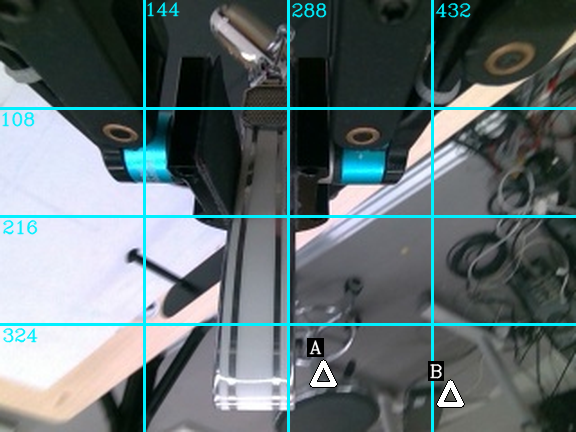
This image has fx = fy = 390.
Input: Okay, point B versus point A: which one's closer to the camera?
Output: Point A.
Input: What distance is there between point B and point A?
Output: 114.4 centimeters.
